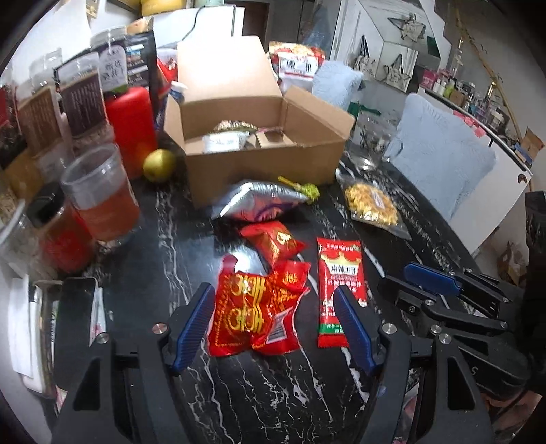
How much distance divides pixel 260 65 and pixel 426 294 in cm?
55.6

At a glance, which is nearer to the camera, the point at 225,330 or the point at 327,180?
the point at 225,330

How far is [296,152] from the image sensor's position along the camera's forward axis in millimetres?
258

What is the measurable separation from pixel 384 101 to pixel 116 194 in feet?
8.436

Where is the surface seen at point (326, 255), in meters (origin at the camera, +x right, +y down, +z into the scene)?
(0.065, 0.029, 0.243)

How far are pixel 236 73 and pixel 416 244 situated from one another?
50.9 cm

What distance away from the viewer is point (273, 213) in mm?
263

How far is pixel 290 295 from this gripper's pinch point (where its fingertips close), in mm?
50

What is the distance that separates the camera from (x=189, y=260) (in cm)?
22.7

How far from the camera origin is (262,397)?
0.143m

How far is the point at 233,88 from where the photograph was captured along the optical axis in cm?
37.7

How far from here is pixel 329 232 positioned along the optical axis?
27.8cm

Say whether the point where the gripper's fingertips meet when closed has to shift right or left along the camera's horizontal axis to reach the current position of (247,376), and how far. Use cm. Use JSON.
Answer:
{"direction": "left", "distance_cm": 2.2}

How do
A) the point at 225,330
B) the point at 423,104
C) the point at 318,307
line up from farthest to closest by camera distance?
the point at 423,104 > the point at 318,307 > the point at 225,330

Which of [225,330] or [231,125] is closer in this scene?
[225,330]

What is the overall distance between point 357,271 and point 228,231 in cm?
16.5

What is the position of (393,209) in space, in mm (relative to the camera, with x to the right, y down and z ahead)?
(192, -34, 292)

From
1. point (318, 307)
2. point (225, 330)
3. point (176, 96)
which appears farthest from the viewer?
point (176, 96)

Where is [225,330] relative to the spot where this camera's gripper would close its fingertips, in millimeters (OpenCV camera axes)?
(-40, 52, 34)

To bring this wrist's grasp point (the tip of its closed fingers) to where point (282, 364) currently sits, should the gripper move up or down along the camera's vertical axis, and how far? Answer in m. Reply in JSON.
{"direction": "down", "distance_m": 0.089}

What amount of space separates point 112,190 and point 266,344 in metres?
0.221

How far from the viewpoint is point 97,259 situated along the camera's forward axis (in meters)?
0.203

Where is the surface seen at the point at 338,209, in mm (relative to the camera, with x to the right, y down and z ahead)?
(103, -33, 311)

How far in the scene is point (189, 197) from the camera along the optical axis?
0.957 feet

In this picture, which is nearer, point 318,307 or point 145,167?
point 318,307

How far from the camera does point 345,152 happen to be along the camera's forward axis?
446mm

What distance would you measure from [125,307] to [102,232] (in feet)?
0.318
